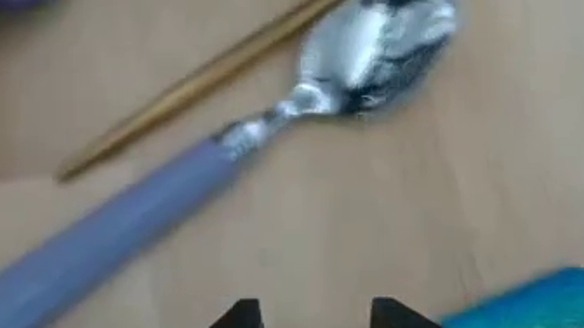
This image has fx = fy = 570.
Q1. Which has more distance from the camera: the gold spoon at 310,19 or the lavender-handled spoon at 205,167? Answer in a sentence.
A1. The gold spoon is the more distant one.

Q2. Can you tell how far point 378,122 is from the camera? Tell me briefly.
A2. Looks like 17.9 cm.

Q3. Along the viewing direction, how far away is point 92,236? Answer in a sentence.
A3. Point 92,236 sits about 15.0 cm away.

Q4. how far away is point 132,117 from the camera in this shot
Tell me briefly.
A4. 16.8 cm, roughly.

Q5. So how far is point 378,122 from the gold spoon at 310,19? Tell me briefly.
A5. Straight line: 4.0 cm.

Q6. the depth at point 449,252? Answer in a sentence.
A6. It's 16.9 cm away.

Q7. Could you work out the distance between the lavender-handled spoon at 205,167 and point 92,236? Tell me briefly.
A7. Close to 3.6 cm.

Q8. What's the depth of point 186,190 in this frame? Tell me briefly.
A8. Depth: 15.7 cm.

